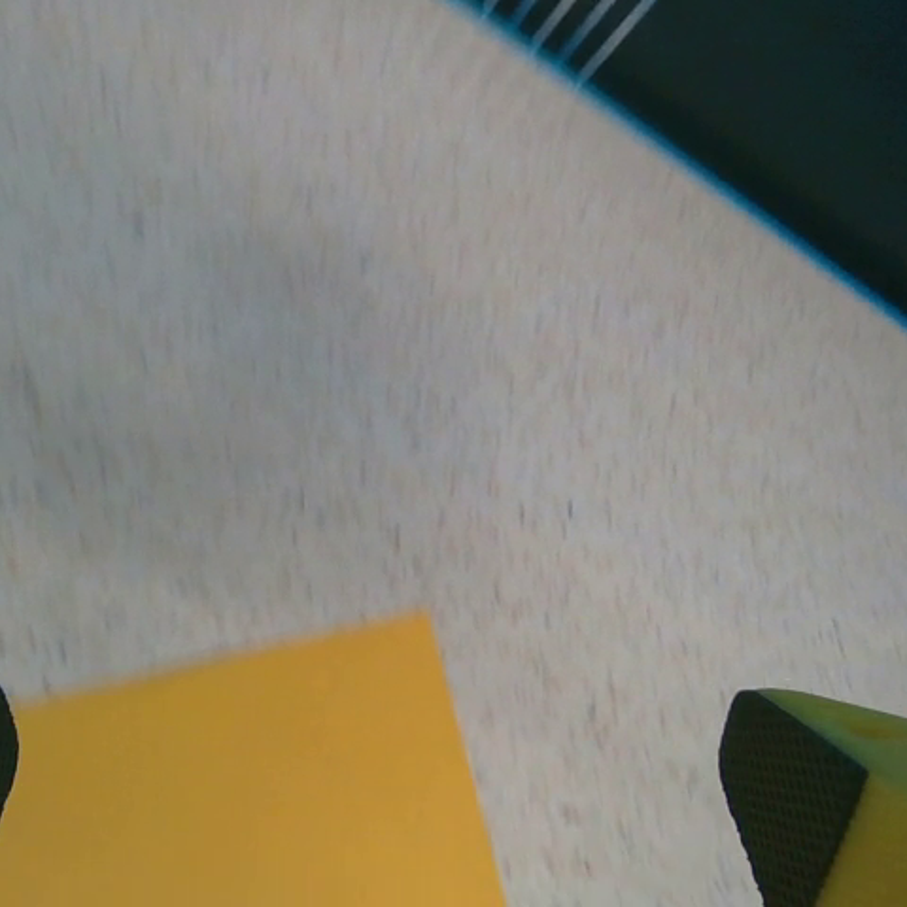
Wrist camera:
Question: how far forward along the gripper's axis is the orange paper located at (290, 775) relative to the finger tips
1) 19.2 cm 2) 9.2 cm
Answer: 2

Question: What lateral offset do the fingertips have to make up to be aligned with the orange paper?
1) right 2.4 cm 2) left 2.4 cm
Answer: 2

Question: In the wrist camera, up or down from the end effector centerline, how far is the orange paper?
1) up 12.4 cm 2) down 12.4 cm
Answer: 2

